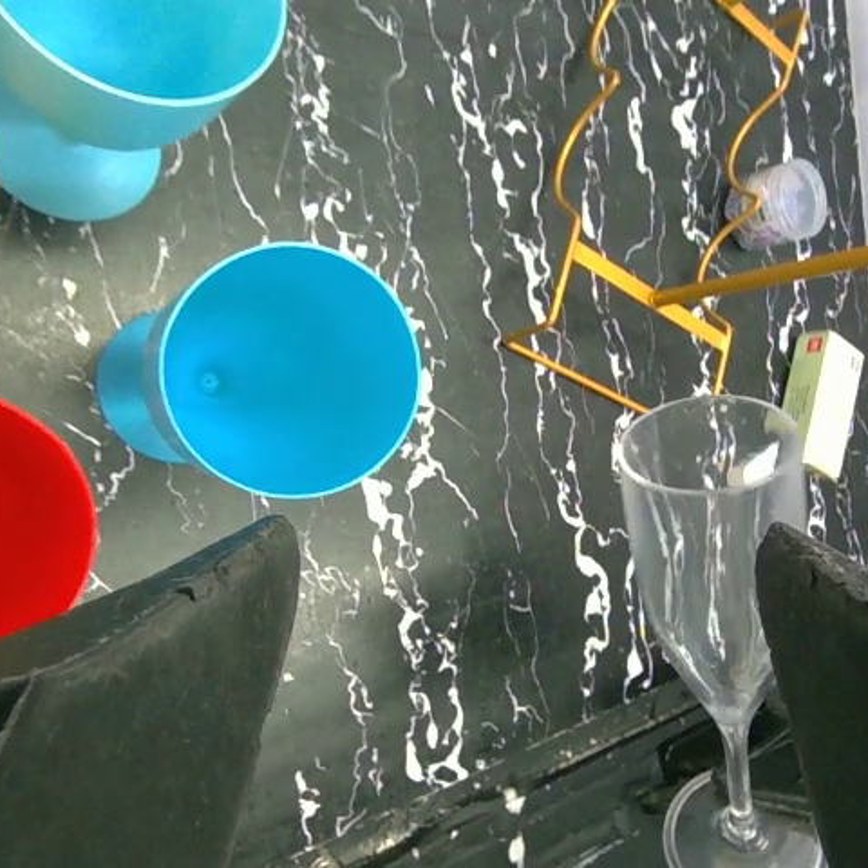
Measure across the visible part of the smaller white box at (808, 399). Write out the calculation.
Actual span ≈ 6.0 cm
Endpoints: (783, 394), (852, 410)
Span in the image = √((852 - 783)² + (410 - 394)²) = 71 px
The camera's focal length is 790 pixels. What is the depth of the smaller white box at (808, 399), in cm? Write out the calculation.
Depth = focal length × actual span / span in the image = 790 × 6.0 / 71 = 66.8 cm
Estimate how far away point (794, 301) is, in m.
0.672
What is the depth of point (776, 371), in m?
0.656
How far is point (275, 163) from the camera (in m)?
0.407
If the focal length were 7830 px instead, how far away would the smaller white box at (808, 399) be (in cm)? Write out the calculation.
Depth = focal length × actual span / span in the image = 7830 × 6.0 / 71 = 661.7 cm
